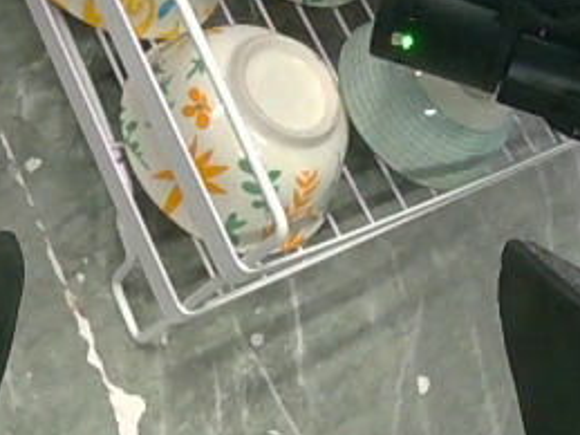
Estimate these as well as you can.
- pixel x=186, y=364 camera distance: 43 centimetres
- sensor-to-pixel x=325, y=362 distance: 47 centimetres
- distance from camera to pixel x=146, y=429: 40 centimetres
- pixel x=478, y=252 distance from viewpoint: 57 centimetres
